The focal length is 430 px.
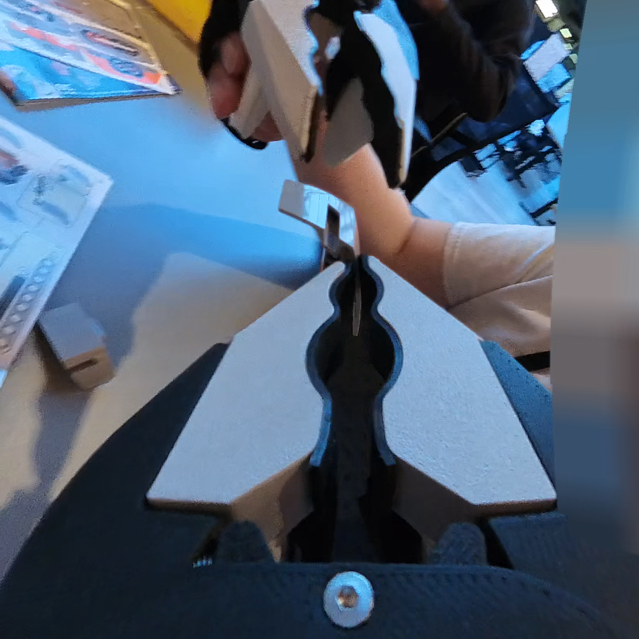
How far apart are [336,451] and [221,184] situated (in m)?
0.30

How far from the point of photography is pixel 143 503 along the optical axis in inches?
2.71

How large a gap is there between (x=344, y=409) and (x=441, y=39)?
32.67 inches

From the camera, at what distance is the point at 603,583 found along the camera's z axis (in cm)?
5.3

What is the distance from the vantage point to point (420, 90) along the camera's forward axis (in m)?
1.05

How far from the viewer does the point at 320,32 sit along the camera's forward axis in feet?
0.72

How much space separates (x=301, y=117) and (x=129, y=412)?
0.23 meters

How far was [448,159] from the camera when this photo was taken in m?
1.30

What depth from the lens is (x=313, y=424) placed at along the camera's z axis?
78 millimetres

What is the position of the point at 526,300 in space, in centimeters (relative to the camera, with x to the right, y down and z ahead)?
(20.1, -1.9, 39.7)

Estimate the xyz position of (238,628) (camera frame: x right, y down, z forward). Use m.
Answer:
(-0.009, 0.034, 0.051)

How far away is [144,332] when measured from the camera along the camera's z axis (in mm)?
331

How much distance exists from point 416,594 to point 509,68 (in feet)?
3.75

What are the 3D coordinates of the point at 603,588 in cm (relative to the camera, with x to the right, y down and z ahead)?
(3.6, 3.4, 5.3)

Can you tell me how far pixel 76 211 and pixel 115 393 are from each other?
0.470 feet

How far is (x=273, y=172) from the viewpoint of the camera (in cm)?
53.6

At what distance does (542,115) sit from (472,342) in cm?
141.9

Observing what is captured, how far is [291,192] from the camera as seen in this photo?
0.444 feet
